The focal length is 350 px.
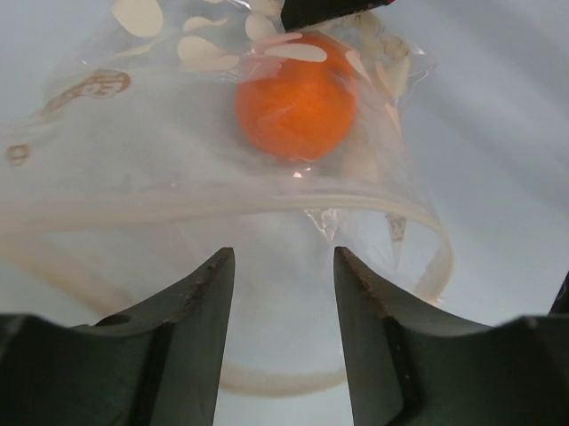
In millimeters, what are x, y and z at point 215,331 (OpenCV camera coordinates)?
(-23, 38, 110)

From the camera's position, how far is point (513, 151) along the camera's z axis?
0.292 meters

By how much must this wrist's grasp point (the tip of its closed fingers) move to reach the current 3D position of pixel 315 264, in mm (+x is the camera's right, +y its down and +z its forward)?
(21, 19, 91)

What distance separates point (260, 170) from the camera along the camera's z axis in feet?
0.789

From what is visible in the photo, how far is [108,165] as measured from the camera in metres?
0.224

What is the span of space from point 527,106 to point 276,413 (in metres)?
0.321

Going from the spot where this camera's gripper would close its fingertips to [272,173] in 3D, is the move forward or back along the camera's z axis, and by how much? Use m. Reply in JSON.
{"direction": "forward", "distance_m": 0.092}

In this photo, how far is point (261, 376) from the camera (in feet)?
0.724

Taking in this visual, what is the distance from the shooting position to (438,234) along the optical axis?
26.4 cm

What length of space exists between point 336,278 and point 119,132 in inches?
7.02

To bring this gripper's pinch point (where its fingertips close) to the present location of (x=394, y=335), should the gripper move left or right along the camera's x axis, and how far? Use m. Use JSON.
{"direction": "right", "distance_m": 0.023}

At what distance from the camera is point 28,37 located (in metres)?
0.232

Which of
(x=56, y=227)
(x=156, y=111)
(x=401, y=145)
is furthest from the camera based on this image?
(x=401, y=145)

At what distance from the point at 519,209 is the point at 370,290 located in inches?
9.89

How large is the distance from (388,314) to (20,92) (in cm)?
26.5

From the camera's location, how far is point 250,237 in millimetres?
235

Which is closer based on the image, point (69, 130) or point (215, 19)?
point (69, 130)

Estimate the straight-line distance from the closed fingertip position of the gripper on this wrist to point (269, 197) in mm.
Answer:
94

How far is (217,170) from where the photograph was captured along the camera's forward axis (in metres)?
0.236

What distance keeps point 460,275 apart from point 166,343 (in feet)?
0.821

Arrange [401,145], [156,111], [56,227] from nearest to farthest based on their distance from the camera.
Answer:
[56,227] → [156,111] → [401,145]

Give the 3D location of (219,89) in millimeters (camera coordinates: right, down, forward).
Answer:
(-49, -86, 245)

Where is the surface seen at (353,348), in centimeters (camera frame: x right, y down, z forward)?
(2.0, 4.3, 10.7)

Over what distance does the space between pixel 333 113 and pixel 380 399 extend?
176 millimetres

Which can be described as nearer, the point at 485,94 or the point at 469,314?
the point at 469,314

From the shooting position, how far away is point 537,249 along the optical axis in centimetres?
27.9

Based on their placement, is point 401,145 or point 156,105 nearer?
point 156,105
